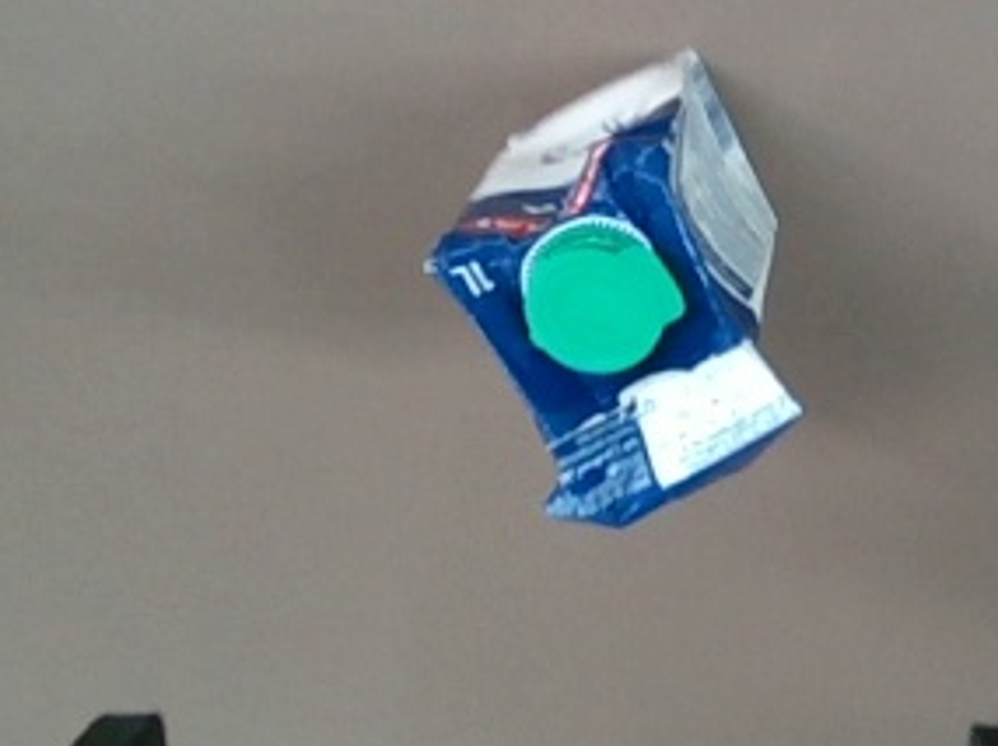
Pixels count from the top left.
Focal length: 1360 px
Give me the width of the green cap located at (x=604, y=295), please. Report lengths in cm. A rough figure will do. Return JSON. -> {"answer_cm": 3}
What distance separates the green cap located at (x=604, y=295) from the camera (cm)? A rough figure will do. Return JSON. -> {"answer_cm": 29}
